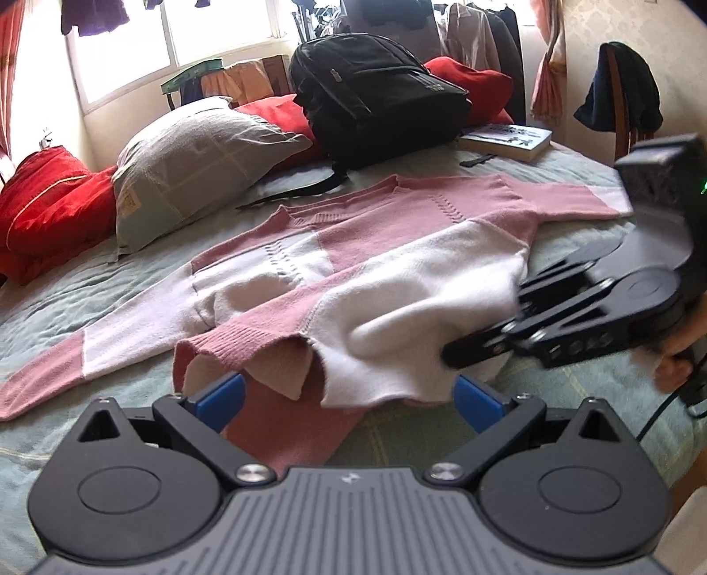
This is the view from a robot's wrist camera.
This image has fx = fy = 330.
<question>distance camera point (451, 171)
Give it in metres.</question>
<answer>Estimated at 0.562 metres.</answer>
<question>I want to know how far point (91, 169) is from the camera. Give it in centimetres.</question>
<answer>It's about 173.8 centimetres away.</answer>
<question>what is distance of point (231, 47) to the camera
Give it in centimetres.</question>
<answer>The depth is 175.3 centimetres.</answer>
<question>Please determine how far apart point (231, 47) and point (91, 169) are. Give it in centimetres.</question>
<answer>I get 135.8 centimetres.</answer>
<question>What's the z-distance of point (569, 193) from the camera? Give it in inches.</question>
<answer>17.5 inches, roughly.</answer>
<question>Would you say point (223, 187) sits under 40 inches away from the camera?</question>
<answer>yep</answer>
